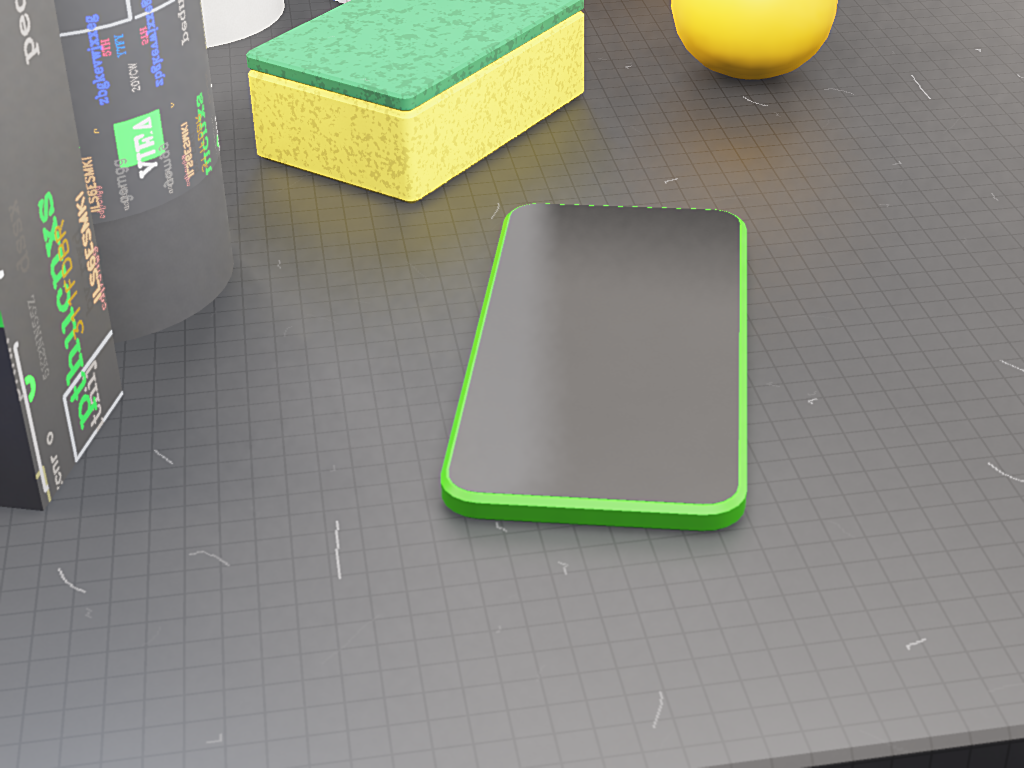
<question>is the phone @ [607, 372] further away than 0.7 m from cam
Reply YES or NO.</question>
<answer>NO</answer>
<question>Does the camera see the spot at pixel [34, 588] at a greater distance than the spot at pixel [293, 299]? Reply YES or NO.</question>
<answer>NO</answer>
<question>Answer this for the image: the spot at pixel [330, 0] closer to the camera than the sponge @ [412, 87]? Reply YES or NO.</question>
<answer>NO</answer>
